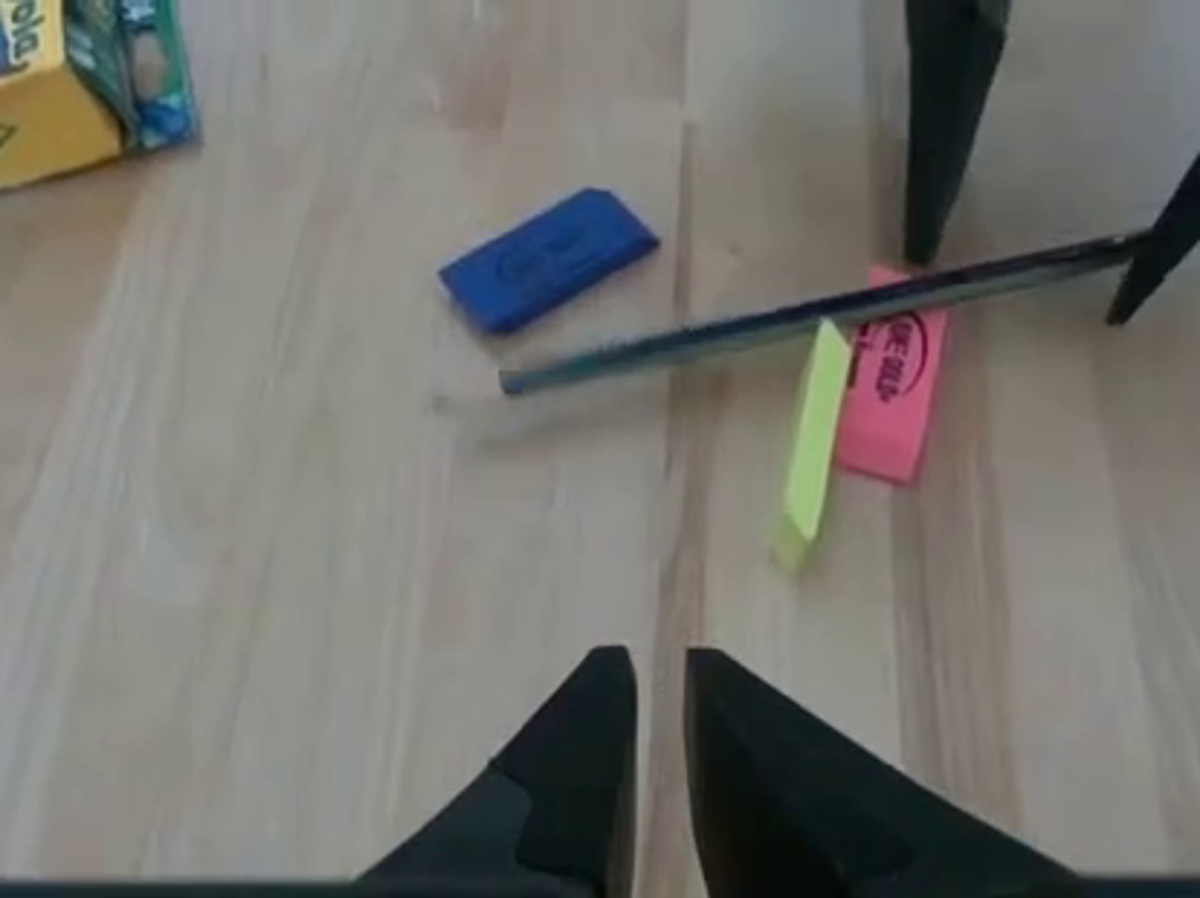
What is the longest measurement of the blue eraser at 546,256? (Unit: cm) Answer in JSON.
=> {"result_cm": 4.7}
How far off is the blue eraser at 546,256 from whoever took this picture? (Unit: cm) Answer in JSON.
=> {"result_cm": 21.3}
